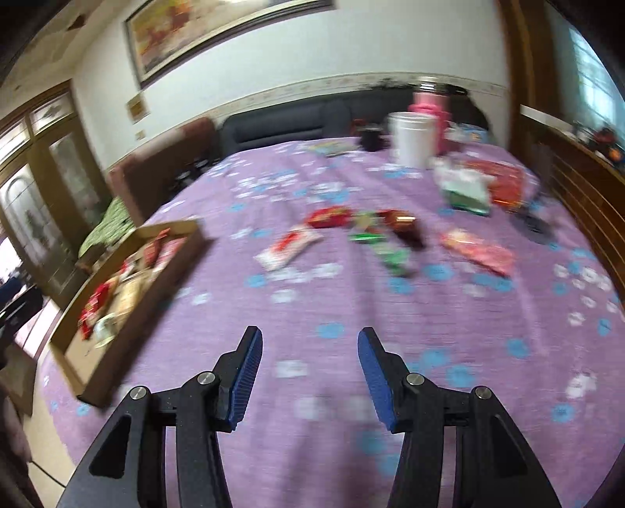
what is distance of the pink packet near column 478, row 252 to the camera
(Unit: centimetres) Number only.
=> 21.0
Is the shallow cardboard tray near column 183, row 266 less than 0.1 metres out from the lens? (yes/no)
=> no
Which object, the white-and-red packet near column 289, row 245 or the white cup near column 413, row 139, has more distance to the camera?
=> white cup
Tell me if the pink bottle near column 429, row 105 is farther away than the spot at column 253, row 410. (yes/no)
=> yes
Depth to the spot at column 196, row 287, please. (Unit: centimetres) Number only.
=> 28.1
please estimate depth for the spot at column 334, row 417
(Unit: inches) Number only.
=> 5.8
